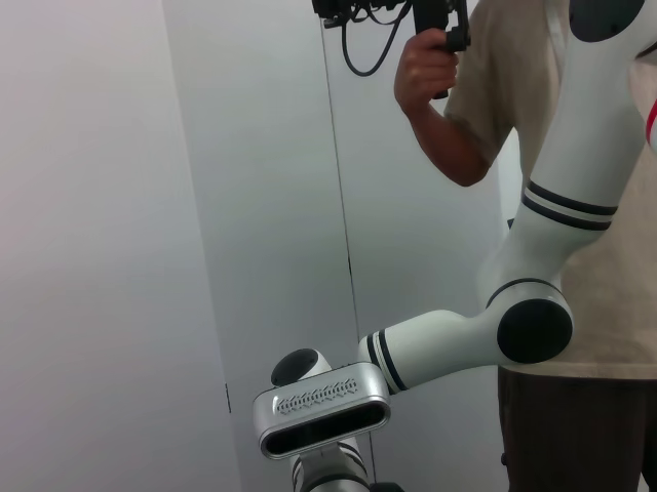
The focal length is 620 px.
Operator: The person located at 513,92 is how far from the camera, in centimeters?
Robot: 88.8 cm
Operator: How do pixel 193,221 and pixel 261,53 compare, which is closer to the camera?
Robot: pixel 193,221
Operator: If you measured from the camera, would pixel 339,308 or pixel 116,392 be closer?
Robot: pixel 116,392
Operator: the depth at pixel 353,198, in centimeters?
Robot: 148.0 cm
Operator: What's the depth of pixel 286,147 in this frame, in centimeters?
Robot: 142.7 cm
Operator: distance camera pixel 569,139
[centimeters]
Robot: 48.0 cm
